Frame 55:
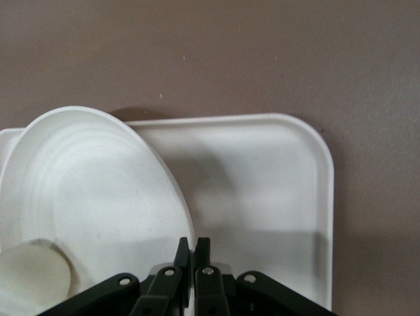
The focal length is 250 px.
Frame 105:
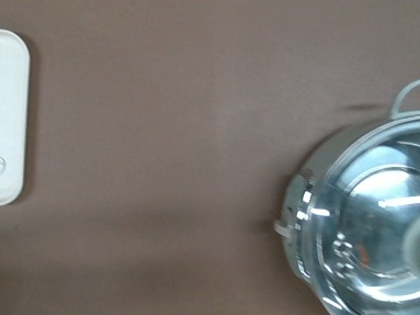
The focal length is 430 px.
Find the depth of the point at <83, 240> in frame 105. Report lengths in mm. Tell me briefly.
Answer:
Somewhere near 554 millimeters.
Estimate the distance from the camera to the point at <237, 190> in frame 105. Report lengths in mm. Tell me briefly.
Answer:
540 millimeters or so.
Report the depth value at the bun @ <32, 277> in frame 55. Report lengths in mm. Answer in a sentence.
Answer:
That's 189 millimeters.
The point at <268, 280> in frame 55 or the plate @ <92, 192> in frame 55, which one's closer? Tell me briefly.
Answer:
the point at <268, 280> in frame 55
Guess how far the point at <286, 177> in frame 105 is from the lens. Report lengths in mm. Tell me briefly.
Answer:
About 536 millimeters from the camera.
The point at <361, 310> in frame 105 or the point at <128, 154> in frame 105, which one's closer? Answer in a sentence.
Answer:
The point at <361, 310> in frame 105 is nearer the lens.
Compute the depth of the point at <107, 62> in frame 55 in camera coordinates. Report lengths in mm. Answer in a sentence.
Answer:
That's 210 millimeters.
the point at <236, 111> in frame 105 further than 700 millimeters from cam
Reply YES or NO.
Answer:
NO
